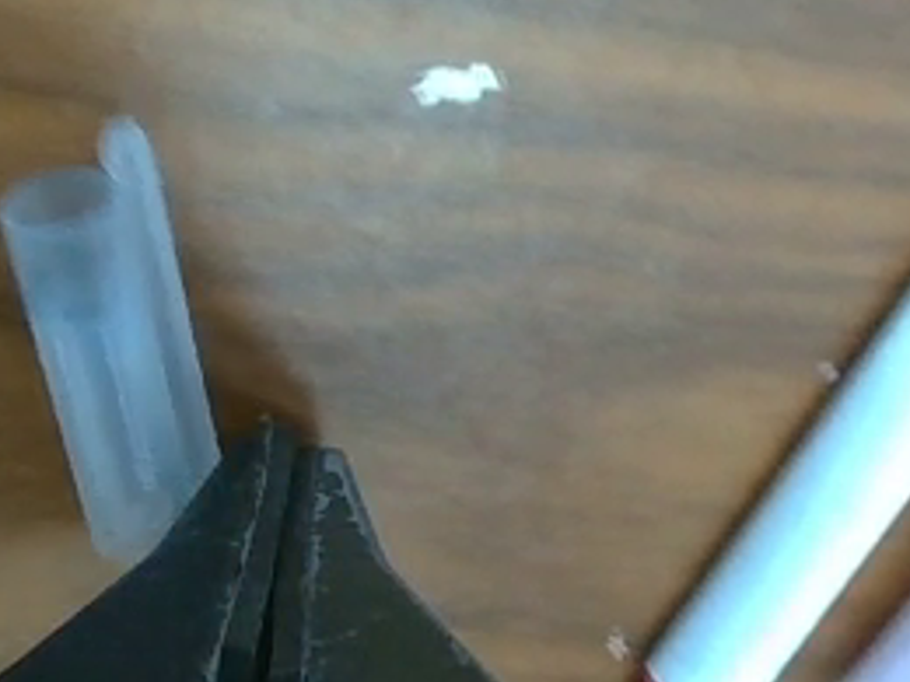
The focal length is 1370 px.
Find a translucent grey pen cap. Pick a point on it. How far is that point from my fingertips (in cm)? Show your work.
Where the fingertips would meet: at (289, 478), depth: about 14.8 cm
Translucent grey pen cap: at (110, 330), depth: about 13.1 cm
Forward = object depth - fingertip depth = 13.1 - 14.8 = -1.7 cm
Right of the fingertips: about -1.6 cm
Down from the fingertips: about -1.7 cm
Distance = sqrt(forward^2 + right^2 + down^2) = sqrt((-1.7)^2 + (-1.6)^2 + (-1.7)^2) = 2.9 cm
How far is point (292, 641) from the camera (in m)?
0.090
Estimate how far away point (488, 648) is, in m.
0.176
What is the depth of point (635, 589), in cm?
17.8
